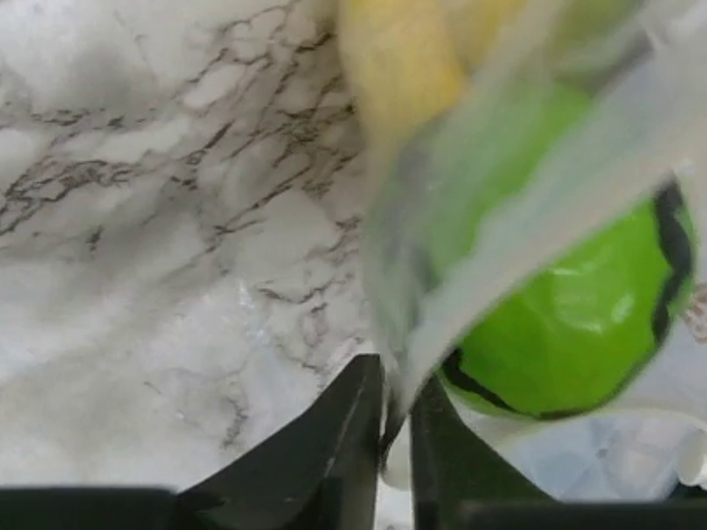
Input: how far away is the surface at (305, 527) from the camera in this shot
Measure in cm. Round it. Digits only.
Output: 7
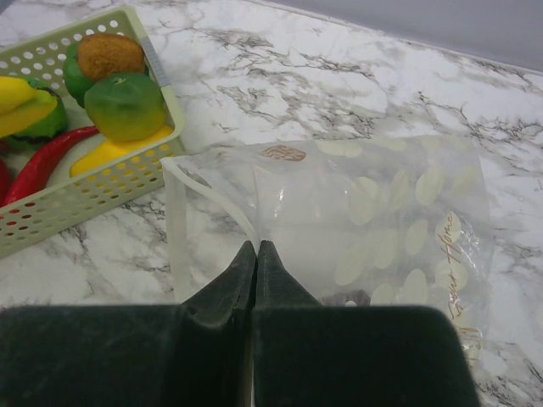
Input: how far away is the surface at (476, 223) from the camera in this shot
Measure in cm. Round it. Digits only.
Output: 34
